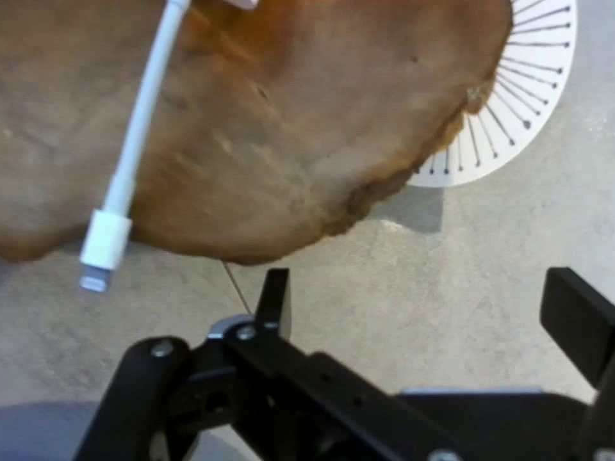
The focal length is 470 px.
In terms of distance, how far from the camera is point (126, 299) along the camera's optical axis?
0.184m

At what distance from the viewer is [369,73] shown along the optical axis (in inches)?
5.22

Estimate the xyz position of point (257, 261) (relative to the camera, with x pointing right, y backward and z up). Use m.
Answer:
(-0.015, -0.143, -0.009)

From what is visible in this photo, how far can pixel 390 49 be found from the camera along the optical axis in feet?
0.429

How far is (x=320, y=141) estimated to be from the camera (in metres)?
0.136

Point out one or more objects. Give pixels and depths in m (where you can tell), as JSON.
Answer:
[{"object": "white adapter cable", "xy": [139, 122]}, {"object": "brown wooden bowl", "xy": [300, 140], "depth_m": 0.136}]

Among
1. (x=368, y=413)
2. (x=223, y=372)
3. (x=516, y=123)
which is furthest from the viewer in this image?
(x=516, y=123)

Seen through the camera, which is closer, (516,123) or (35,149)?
(35,149)

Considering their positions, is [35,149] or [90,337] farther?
[90,337]

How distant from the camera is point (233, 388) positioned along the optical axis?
0.115m

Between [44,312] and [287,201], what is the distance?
0.110 meters

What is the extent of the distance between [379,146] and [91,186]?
0.267 ft

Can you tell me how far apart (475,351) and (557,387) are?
5.3 centimetres

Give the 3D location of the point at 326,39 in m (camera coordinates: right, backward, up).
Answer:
(0.005, -0.133, 0.054)

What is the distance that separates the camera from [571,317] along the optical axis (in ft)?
0.452

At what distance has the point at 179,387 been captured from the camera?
0.329 ft

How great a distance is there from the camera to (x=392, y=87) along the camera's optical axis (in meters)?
0.132
